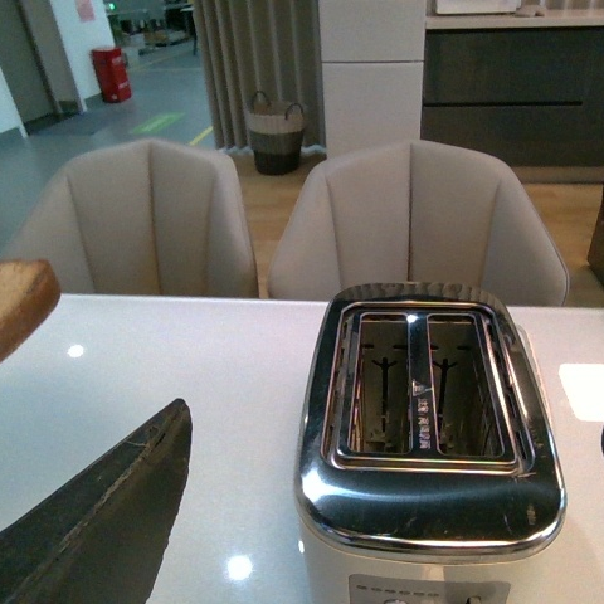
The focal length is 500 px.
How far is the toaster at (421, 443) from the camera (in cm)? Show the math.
True size ≈ 15.0 cm
Endpoints: (298, 443), (554, 443)
Size in pixels = 554 - 298 = 256 px
Depth = focal length × true size / size in pixels = 500 × 15.0 / 256 = 29.3 cm
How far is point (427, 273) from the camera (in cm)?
92.9
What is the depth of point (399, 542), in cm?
24.6
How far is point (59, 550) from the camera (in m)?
0.063
